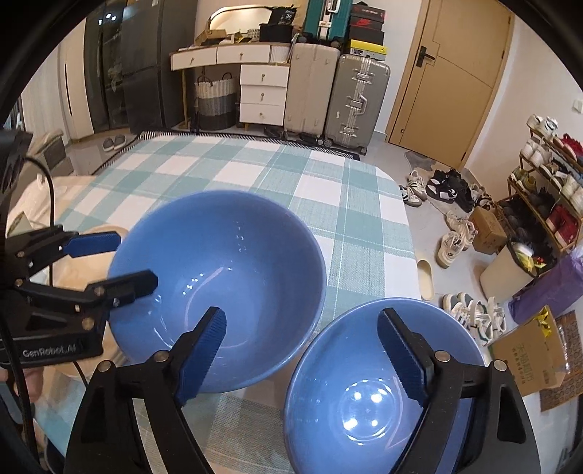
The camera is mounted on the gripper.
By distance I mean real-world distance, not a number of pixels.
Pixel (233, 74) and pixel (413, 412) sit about 206.3 centimetres from each other.
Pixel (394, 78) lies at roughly 131.3 centimetres from the camera.
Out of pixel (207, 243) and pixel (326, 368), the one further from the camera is pixel (207, 243).
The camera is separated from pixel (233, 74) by 131.7 centimetres.
